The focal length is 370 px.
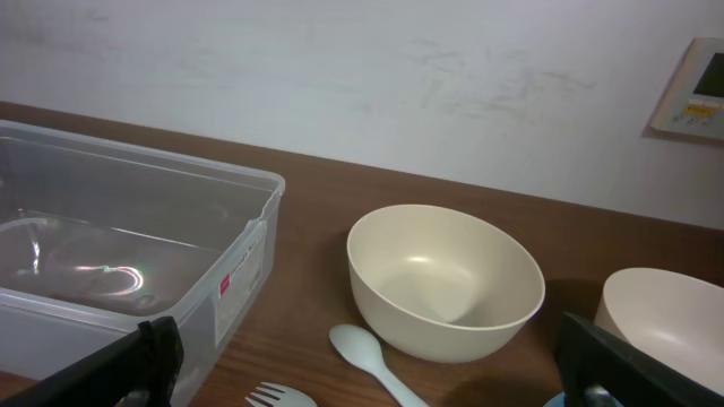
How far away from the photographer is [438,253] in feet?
1.30

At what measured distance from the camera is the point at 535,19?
50.6 cm

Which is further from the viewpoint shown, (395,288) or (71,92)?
(71,92)

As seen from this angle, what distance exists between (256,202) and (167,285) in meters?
0.11

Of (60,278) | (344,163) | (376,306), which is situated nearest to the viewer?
(376,306)

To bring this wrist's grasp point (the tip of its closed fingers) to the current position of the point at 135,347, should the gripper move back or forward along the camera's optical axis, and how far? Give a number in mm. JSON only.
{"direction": "back", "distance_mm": 18}

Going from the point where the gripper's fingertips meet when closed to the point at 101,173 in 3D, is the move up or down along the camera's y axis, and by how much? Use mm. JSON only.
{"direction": "up", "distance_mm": 63}

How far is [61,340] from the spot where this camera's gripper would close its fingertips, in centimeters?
19.8

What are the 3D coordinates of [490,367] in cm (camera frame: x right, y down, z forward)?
(10.8, 13.6, 29.9)

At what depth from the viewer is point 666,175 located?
0.58 meters

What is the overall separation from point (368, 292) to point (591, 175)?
0.50 m

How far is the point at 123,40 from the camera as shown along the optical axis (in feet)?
1.99

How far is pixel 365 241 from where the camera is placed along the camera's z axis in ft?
1.15

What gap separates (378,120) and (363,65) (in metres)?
0.09

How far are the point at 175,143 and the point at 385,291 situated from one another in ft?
1.54

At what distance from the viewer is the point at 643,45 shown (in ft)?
1.64

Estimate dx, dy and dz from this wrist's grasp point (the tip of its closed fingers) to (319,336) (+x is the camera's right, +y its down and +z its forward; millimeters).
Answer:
(-32, 77, 210)

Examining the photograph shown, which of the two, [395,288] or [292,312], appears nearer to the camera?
[292,312]

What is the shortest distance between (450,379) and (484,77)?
0.44 metres

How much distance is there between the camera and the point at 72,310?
7.26 inches

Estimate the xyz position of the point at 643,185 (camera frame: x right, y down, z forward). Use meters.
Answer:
(0.461, -0.026, 0.589)

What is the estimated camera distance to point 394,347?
0.30 metres

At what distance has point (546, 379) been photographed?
0.974ft

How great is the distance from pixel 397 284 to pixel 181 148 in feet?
1.45

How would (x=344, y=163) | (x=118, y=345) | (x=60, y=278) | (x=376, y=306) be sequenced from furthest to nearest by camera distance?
(x=344, y=163) > (x=60, y=278) > (x=376, y=306) > (x=118, y=345)

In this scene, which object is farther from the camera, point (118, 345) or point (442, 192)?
point (442, 192)

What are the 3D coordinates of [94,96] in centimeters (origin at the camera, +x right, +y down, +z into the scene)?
(-48.0, -19.2, 66.0)
